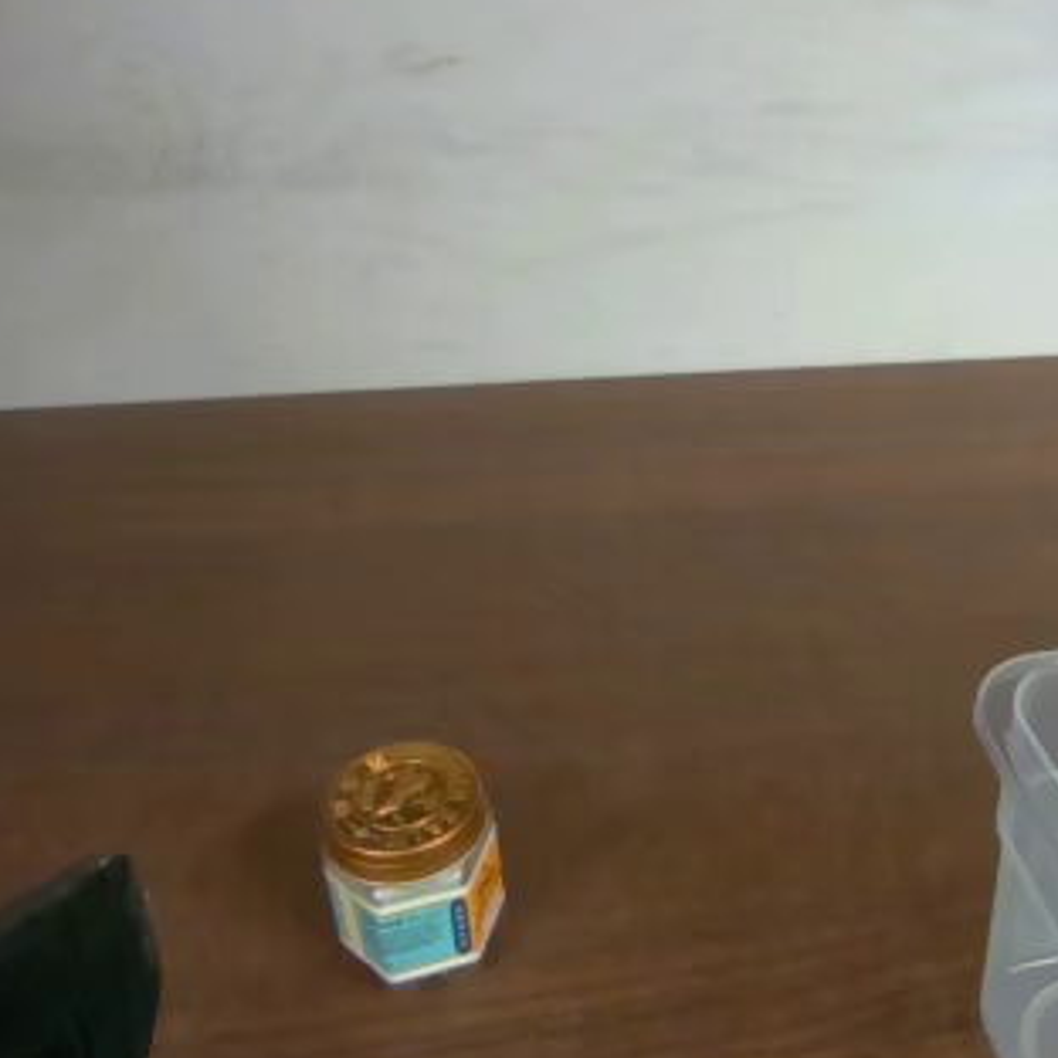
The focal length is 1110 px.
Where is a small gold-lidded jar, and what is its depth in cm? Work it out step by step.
Location: (408, 822)
Opposite edges: (388, 749), (436, 974)
Size in pixels = √((436 − 388)² + (974 − 749)²) = 230 px
True size ≈ 5.9 cm
Depth = focal length × true size / size in pixels = 1110 × 5.9 / 230 = 28.5 cm
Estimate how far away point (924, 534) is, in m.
0.488
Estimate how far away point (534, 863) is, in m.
0.323
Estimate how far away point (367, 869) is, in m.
0.262
